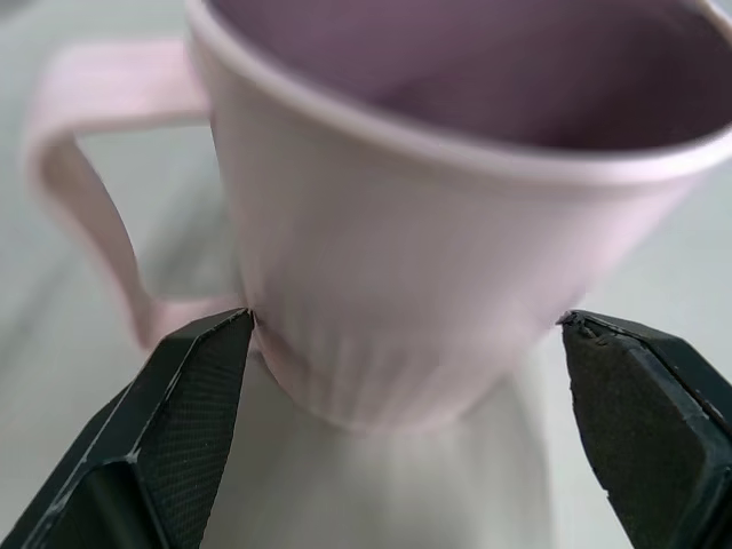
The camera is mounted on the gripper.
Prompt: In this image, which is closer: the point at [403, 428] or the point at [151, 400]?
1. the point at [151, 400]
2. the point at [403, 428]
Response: 1

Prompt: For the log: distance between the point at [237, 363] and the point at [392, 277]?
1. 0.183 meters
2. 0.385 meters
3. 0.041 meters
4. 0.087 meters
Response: 3

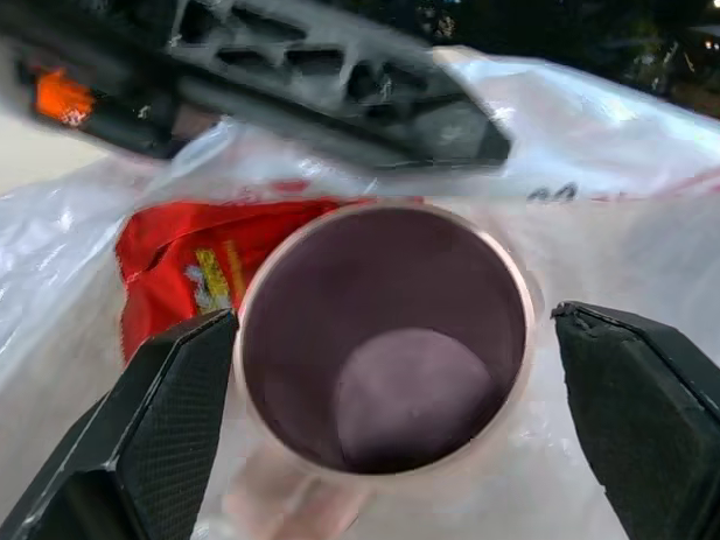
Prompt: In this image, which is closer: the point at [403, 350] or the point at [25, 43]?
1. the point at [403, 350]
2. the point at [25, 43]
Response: 2

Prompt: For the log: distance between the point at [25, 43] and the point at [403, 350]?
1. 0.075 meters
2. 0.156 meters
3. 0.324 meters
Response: 2

